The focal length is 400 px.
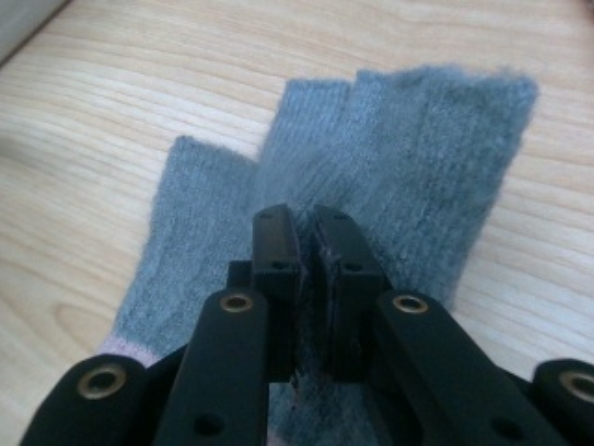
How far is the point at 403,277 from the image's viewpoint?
0.296 feet

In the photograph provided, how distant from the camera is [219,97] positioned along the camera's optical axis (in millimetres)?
174

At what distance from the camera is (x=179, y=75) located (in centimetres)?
18.3

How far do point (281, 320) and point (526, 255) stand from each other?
94mm

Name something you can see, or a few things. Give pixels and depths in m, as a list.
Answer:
- grey knit fingerless glove (424,147): 0.098 m

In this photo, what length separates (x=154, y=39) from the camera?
19.7 cm

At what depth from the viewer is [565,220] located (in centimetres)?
13.7

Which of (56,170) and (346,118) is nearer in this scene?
(346,118)

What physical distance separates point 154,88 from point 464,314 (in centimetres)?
15.6

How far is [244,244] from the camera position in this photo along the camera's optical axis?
9.9cm

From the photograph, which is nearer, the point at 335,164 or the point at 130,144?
the point at 335,164

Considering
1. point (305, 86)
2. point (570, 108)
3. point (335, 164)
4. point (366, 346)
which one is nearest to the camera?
point (366, 346)

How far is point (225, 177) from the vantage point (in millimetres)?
107

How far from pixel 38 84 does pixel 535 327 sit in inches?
9.09

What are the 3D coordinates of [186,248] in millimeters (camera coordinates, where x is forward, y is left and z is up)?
(100, 28, -6)

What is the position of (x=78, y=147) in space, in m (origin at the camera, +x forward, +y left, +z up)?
(0.166, 0.095, 0.033)

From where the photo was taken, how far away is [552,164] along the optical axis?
5.79 inches
